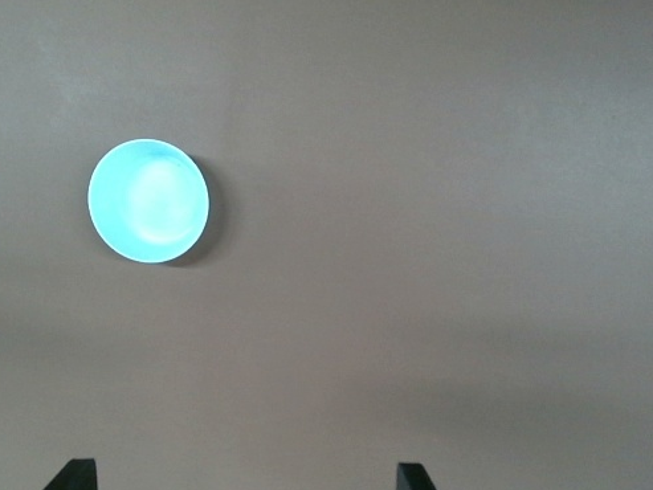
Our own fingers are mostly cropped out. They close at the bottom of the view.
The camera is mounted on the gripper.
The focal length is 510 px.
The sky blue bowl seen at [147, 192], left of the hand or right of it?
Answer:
left
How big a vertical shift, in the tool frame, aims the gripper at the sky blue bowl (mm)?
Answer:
115 mm up
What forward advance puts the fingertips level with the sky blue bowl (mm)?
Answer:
387 mm
